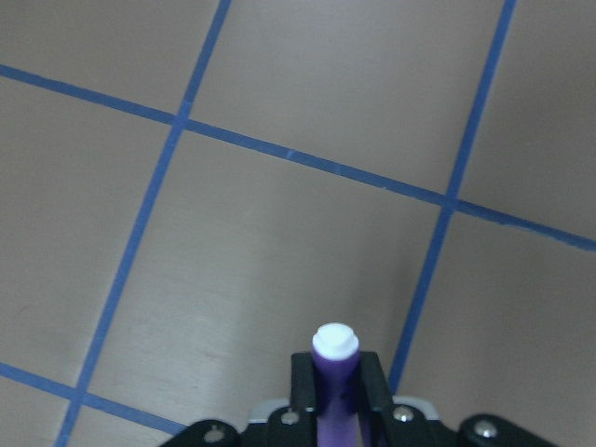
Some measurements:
The distance from the camera to the surface at (540, 195) comes out to 363 mm.
The photo places the surface at (515, 226) at a depth of 360 mm.
In camera coordinates, the surface at (416, 378) has a depth of 348 mm.
From the viewpoint of this photo, the surface at (229, 26) is 385 mm away.
Straight-line distance, the surface at (229, 26) to the surface at (515, 226): 302 mm.
The distance from the camera to the surface at (375, 244) comes out to 361 mm.
